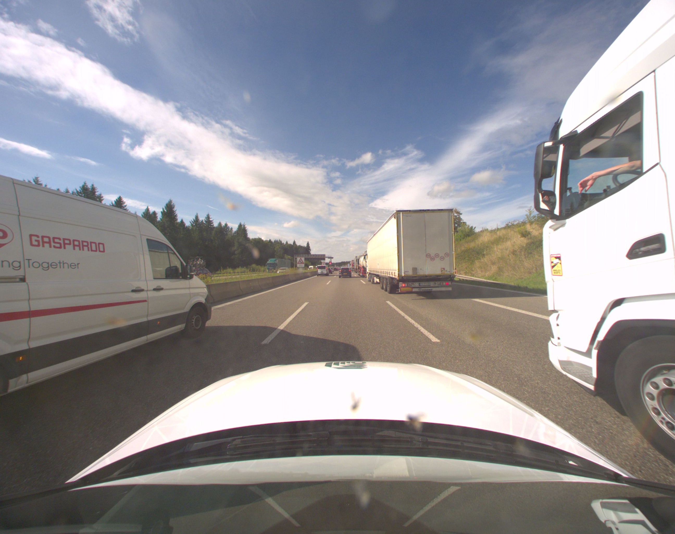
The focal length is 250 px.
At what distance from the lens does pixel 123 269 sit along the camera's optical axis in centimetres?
384

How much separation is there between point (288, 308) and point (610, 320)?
28.1 ft

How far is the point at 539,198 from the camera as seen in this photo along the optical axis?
270 cm

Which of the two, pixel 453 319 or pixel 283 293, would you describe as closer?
pixel 453 319

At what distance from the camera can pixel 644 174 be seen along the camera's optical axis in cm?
198

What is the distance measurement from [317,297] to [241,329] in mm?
6951

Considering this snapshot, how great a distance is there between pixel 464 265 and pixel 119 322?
32.3 m

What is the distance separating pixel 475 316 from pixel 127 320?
26.3ft

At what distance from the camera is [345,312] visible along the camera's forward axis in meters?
8.44

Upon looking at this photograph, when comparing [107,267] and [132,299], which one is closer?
[107,267]

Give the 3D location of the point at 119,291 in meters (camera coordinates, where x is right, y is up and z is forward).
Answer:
(-3.34, -0.38, 3.79)

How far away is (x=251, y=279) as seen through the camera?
58.6 ft

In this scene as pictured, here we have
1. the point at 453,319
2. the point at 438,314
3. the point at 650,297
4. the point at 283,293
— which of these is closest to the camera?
the point at 650,297

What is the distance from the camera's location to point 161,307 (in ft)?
15.1

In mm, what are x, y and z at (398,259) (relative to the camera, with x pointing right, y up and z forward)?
(2494, 258, 11225)

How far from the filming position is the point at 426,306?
9.38 m

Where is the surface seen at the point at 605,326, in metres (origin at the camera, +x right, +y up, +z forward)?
(2.43, -0.56, 2.33)

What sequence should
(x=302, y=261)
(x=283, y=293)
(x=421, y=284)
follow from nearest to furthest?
(x=421, y=284)
(x=283, y=293)
(x=302, y=261)

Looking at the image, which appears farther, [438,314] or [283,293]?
[283,293]

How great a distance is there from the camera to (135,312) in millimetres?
4017

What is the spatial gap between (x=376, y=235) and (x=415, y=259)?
7060 millimetres

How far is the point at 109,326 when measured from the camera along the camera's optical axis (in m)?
3.60

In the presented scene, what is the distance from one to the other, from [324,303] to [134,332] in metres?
7.30
